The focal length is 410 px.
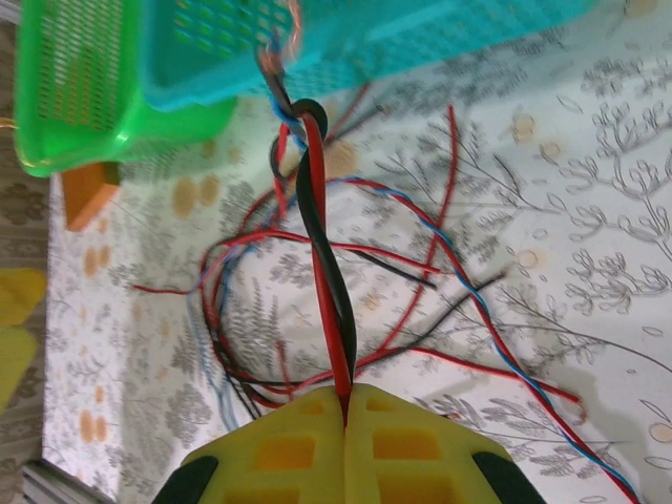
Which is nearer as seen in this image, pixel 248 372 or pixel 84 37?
pixel 248 372

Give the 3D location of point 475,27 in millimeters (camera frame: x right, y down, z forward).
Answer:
(61, -100, 181)

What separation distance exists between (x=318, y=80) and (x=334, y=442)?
0.219 m

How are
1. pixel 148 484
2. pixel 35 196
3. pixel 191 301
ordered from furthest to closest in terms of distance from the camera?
pixel 35 196, pixel 148 484, pixel 191 301

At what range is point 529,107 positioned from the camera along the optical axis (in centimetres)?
20.8

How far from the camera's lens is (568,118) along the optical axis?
0.645ft

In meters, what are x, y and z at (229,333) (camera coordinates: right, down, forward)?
(-0.092, 0.068, 0.343)

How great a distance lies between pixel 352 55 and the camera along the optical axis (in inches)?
7.80

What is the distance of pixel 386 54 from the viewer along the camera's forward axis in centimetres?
20.4

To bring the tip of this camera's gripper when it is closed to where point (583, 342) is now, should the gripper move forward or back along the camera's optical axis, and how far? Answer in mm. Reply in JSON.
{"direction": "forward", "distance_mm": 95}

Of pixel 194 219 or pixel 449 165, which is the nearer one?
pixel 449 165

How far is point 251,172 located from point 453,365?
216 millimetres

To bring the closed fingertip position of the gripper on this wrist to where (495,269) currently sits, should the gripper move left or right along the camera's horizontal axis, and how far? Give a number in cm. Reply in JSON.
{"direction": "right", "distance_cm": 8.1}

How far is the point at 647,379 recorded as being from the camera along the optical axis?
173 millimetres

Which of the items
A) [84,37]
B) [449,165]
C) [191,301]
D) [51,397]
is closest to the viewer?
[449,165]

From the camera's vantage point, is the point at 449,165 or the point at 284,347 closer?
the point at 449,165

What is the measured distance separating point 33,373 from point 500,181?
0.752 meters

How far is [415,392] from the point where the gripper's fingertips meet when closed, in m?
0.158

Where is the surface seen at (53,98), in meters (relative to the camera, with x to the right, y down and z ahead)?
(-0.297, -0.160, 0.421)

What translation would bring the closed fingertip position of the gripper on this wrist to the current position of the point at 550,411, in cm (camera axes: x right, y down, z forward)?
(9.9, 4.0, 9.9)

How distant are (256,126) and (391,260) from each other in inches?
6.64

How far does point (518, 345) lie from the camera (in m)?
0.206

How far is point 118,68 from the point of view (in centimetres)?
46.3

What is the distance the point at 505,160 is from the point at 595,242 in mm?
60

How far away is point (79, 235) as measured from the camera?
1.784ft

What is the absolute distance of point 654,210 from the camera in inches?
6.88

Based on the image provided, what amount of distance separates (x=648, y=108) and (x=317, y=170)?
6.60 inches
